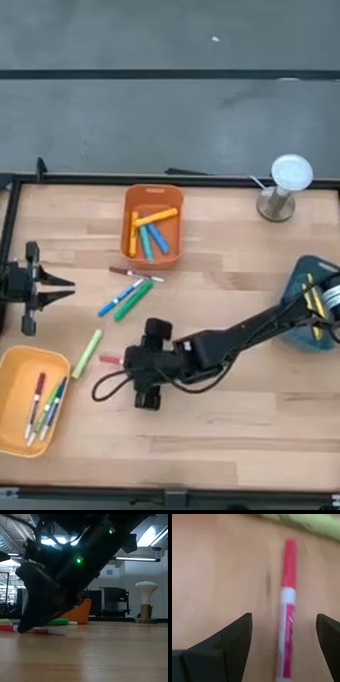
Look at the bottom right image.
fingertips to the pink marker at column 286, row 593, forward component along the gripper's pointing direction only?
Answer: ~2.1cm
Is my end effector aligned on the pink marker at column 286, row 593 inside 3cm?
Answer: yes
